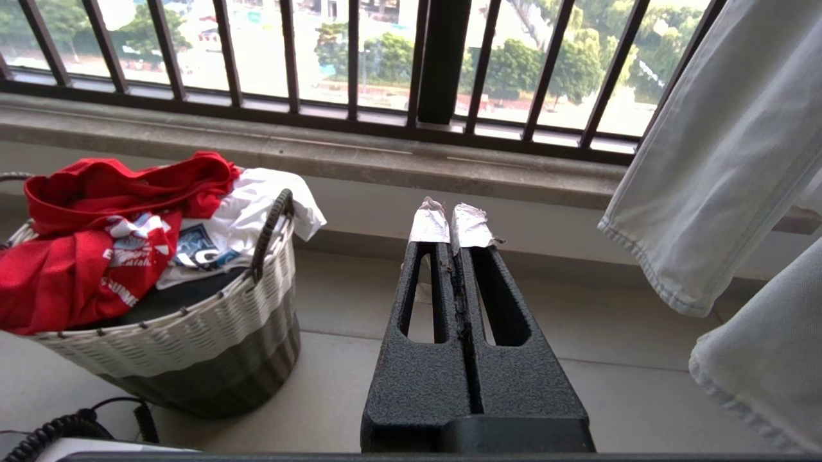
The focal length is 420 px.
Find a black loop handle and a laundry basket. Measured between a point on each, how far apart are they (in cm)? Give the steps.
Black loop handle: pixel (284, 204), depth ≈ 56.5 cm
Laundry basket: pixel (203, 360), depth ≈ 57.4 cm
Offset in the image plane ≈ 24.2 cm
Depth offset = 57.4 − 56.5 = 0.9 cm
Distance = √(offset in the image plane² + depth offset²) = √(24.2² + 0.9²) = 24.2 cm
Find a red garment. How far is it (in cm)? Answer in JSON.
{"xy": [106, 209], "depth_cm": 56.9}
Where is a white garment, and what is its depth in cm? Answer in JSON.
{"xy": [726, 164], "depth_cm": 40.8}
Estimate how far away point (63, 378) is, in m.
0.777
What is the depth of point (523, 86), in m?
0.892
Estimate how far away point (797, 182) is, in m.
0.365
